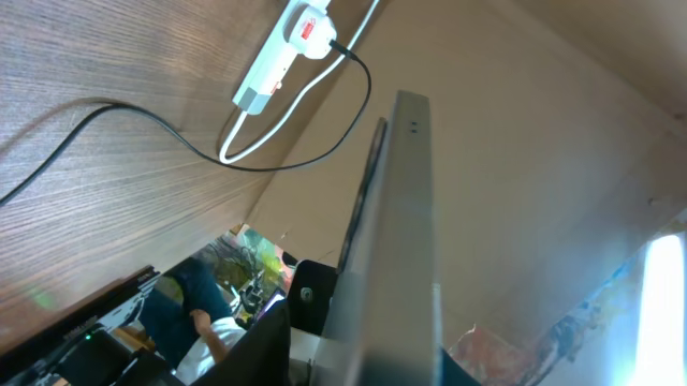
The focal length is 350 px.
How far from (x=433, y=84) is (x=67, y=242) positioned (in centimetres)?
69.6

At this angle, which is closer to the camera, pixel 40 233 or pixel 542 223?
pixel 40 233

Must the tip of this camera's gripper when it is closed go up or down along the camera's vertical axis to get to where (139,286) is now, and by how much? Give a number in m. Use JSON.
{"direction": "down", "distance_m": 0.107}

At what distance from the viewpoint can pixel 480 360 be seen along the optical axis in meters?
2.64

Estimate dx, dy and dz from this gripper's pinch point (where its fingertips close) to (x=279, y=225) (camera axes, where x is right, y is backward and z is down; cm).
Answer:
(-17.3, -84.2, 5.1)

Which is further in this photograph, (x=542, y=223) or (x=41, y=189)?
(x=542, y=223)

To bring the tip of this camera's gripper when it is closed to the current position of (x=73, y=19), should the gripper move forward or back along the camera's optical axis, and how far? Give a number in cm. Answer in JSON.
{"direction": "forward", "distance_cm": 10.4}

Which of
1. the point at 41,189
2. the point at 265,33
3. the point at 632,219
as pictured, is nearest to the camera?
the point at 41,189

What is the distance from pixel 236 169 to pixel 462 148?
1.613ft

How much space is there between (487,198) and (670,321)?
189.9 cm

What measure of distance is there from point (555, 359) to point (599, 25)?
2.69 meters

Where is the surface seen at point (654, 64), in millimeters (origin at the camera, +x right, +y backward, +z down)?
(537, -597, -224)

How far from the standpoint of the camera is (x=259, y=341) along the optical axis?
0.223 ft

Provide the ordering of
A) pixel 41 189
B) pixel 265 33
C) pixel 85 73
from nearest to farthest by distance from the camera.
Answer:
pixel 85 73 < pixel 41 189 < pixel 265 33

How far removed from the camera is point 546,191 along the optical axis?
2.553ft

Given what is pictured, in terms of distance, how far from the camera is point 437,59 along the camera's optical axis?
74.9 centimetres

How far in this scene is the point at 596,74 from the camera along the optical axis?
0.70 m

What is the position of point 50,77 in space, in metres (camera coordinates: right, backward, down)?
(-0.179, -0.210, -0.071)

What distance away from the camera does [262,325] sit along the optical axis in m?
0.07

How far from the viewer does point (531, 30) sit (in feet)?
2.31

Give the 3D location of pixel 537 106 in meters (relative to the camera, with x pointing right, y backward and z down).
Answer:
(0.411, -0.737, -0.187)

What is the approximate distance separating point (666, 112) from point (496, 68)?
34.6 centimetres

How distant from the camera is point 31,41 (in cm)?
18.8

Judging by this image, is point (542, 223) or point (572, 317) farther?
point (572, 317)

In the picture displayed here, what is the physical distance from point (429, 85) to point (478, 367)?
2594mm

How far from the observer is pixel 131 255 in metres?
0.47

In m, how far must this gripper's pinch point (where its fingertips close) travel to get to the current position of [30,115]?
0.24
